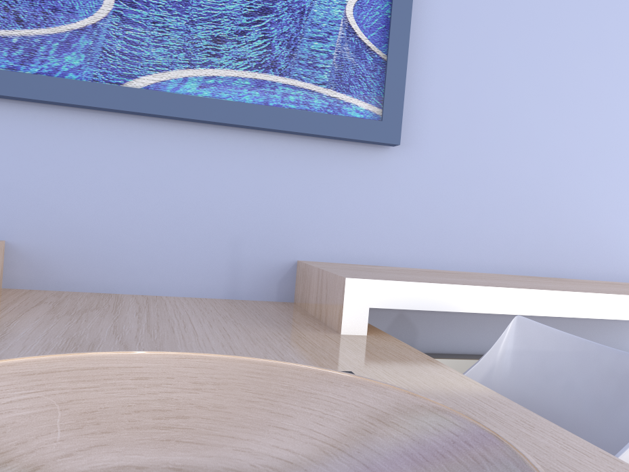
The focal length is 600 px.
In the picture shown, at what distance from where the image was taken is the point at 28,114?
5.03ft

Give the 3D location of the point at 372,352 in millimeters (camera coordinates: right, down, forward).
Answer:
(108, 219, 1124)

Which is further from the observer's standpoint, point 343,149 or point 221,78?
point 343,149

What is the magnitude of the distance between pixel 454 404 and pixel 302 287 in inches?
33.4

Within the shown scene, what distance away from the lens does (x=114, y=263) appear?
1.60m

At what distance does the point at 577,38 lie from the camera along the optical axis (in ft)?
6.32

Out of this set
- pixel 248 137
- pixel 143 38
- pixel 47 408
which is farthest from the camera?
pixel 248 137

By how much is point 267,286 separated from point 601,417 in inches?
36.6

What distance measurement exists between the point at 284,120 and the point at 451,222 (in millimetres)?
610

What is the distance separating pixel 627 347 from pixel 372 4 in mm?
1406

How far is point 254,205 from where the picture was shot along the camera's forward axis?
5.53 ft

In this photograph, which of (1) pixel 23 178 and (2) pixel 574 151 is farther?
(2) pixel 574 151

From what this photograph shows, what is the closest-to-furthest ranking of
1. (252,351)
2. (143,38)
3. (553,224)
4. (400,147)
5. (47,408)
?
(47,408) < (252,351) < (143,38) < (400,147) < (553,224)

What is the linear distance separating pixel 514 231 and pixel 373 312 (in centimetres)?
53

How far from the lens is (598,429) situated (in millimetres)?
1054

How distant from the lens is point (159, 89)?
154 centimetres

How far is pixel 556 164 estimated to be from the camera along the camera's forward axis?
1.93 meters

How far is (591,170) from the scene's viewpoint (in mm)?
1960

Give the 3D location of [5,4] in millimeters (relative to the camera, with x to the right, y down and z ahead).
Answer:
(-739, -554, 1447)

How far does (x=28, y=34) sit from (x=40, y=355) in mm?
1155

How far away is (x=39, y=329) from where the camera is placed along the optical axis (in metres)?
1.08

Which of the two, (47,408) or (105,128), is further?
(105,128)

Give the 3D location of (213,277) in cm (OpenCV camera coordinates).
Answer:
(-28, 11, 167)
